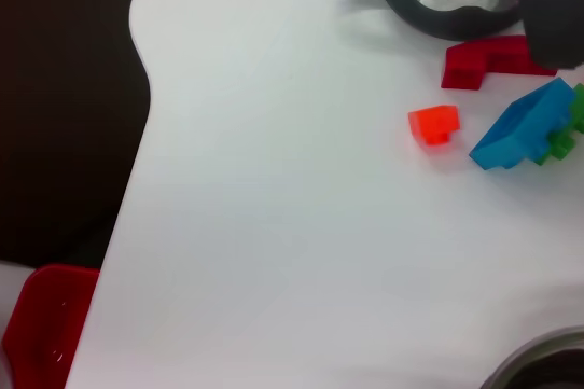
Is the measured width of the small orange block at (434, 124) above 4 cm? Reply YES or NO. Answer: NO
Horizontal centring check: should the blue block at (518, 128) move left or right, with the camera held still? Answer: left
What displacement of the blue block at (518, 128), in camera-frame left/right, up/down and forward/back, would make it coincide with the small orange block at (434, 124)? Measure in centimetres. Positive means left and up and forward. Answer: (+2.6, +0.2, +1.9)
